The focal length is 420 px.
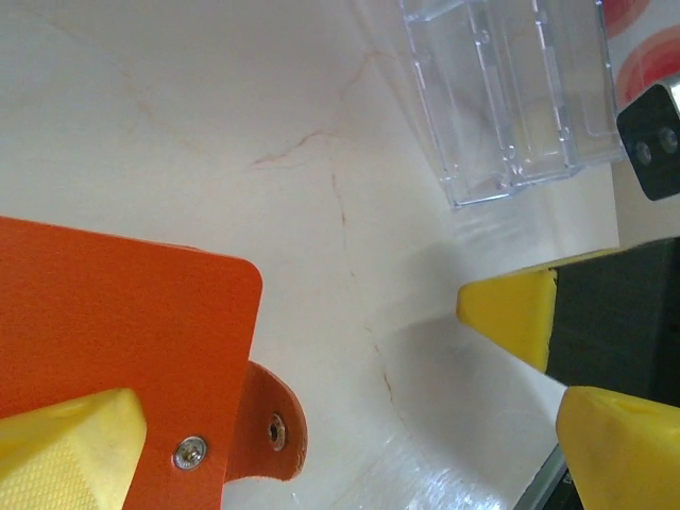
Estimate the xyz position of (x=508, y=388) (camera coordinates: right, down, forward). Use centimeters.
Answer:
(10.7, 8.5, 26.4)

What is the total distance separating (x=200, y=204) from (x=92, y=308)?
4.7 centimetres

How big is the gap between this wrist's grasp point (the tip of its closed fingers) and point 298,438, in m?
0.03

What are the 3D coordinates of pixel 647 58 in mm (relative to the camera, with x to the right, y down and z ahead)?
(159, -101, 214)

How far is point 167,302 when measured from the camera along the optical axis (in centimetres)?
9.9

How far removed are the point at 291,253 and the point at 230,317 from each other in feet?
0.16

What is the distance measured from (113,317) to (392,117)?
0.492ft

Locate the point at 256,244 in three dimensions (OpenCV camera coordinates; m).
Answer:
(-0.028, -0.003, 0.140)

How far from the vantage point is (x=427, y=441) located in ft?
0.66

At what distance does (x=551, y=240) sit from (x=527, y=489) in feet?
0.60

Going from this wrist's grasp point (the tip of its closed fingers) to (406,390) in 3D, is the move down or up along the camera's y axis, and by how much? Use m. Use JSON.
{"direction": "down", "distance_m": 0.028}

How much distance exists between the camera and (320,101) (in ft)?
0.54

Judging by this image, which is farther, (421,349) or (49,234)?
(421,349)

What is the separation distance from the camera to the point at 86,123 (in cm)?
10.6

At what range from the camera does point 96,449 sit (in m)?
0.08

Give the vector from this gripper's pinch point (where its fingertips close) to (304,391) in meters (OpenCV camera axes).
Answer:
(-0.015, 0.015, 0.057)

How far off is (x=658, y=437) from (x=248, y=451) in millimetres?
100

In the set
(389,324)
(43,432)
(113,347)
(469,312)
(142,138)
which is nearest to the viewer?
(43,432)

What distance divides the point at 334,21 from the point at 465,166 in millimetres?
110

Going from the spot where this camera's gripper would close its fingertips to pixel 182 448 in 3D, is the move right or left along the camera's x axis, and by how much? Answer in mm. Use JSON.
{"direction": "left", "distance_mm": 40}

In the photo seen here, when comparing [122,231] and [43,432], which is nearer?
[43,432]

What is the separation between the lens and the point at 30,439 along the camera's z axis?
6.9 cm

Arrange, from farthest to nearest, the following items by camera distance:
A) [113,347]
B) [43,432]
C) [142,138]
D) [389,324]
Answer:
[389,324]
[142,138]
[113,347]
[43,432]

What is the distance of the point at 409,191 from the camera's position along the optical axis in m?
0.20

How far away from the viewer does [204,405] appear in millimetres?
103

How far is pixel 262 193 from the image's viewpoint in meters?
0.14
